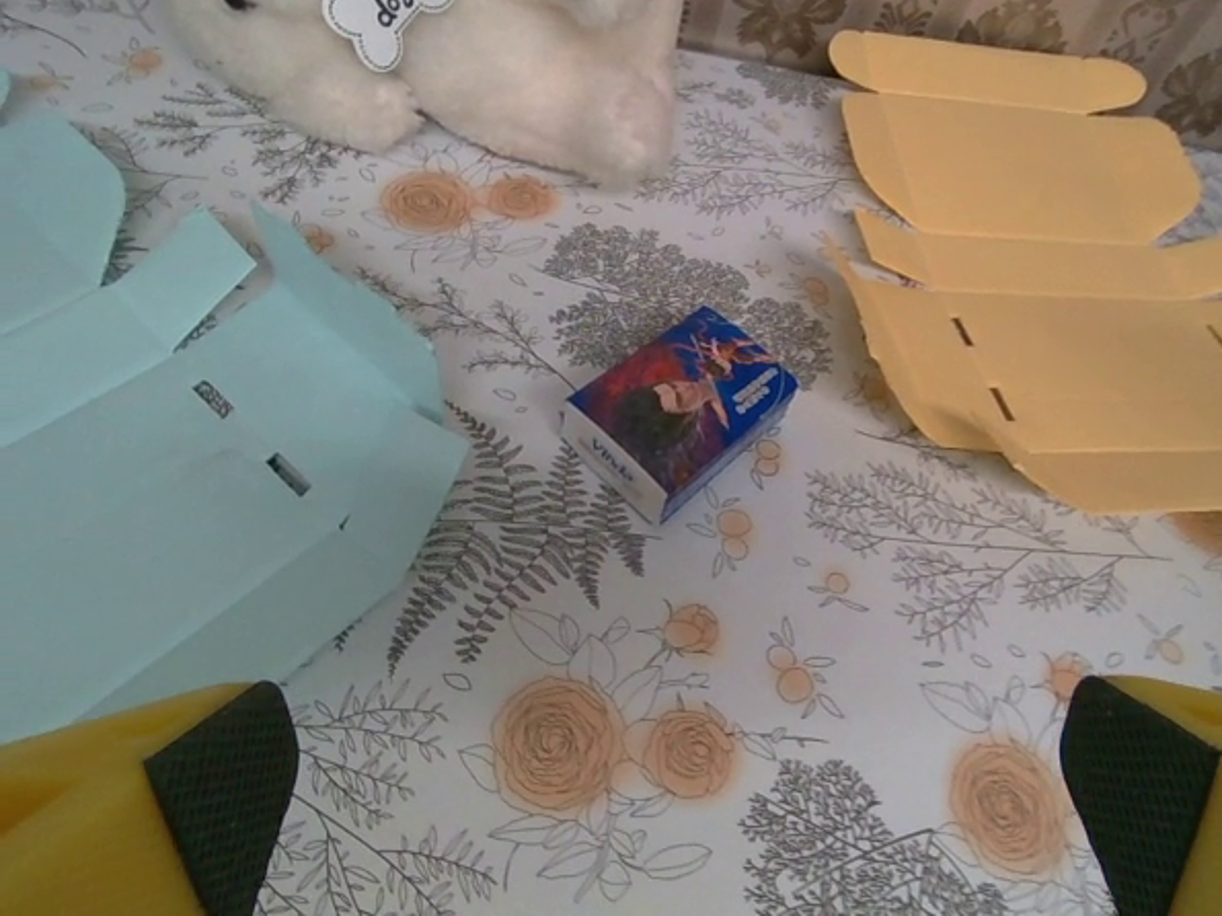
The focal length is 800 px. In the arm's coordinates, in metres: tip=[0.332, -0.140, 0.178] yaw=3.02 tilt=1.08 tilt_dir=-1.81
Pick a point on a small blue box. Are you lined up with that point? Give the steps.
Small blue box: pixel (668, 413)
Going straight down, the gripper lands at: (556, 876)
Offset right in the image ≈ 0.026 m
Offset up in the image ≈ 0.140 m
Image right, in the arm's axes = (cos(yaw), sin(yaw)) = (cos(3.02), sin(3.02)) = (-0.993, 0.121)
Image up, in the arm's axes = (-sin(yaw), cos(yaw)) = (-0.121, -0.993)
Move = offset right · image right + offset up · image up = 0.026 · (-0.993, 0.121) + 0.140 · (-0.121, -0.993) = (-0.043, -0.136) m
Target = tip + move = (0.332, -0.140) + (-0.043, -0.136) = (0.289, -0.276) m
Distance to move = √((-0.043)² + (-0.136)²) = 0.143 m
Lined up (within 0.02 m)? 0.143 ≥ 0.02, so no
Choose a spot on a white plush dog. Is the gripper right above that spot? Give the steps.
White plush dog: pixel (545, 64)
Going straight down, the gripper lands at: (556, 876)
Offset right in the image ≈ -0.032 m
Offset up in the image ≈ 0.286 m
Image right, in the arm's axes = (cos(yaw), sin(yaw)) = (cos(3.02), sin(3.02)) = (-0.993, 0.121)
Image up, in the arm's axes = (-sin(yaw), cos(yaw)) = (-0.121, -0.993)
Move = offset right · image right + offset up · image up = -0.032 · (-0.993, 0.121) + 0.286 · (-0.121, -0.993) = (-0.003, -0.288) m
Target = tip + move = (0.332, -0.140) + (-0.003, -0.288) = (0.329, -0.428) m
Distance to move = √((-0.003)² + (-0.288)²) = 0.288 m
Lined up (within 0.02 m)? 0.288 ≥ 0.02, so no
